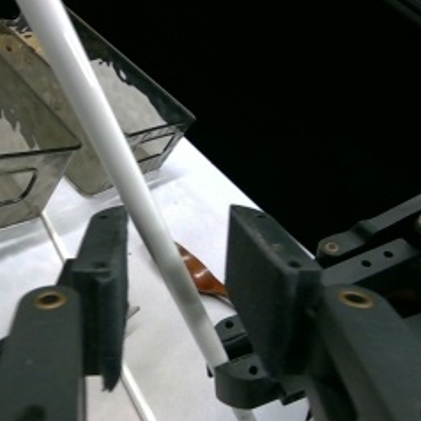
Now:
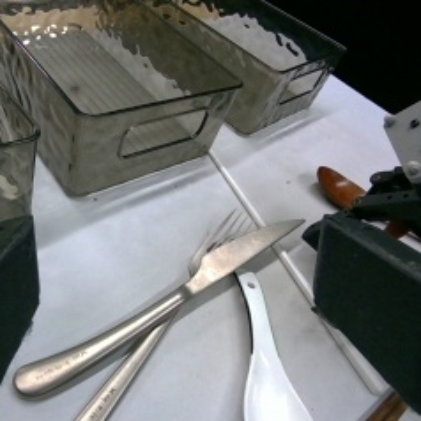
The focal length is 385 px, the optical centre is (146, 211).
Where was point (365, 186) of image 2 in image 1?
[205, 258]
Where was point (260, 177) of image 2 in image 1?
hidden
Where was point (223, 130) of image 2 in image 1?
[62, 188]
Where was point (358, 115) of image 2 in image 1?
[204, 181]
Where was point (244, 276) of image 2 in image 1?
hidden
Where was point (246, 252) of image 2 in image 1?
hidden
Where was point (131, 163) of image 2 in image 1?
out of view
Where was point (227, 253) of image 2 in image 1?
hidden
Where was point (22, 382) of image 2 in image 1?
out of view
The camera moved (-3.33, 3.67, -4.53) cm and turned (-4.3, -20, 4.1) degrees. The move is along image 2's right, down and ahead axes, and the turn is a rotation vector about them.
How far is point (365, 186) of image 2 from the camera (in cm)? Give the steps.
In image 1: (205, 258)
Lens distortion: small
Corrected for the turn = (205, 258) rotated by (4.3, 20, -4.1) degrees = (359, 223)
Parallax in y = 223 - 186 = 37 px
Pixels from centre = 223 - 211 = 12 px
Depth = (focal length * move down - pixels from centre * move ahead) / parallax = (385 * 3.67 - 12 * (-4.53)) / 37 = (1412.95 - (-54.36)) / 37 = 1467.31 / 37 = 39.7 cm
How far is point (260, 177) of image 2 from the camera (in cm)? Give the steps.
In image 1: hidden, so can't triangulate
Depth ≈ 36.3 cm
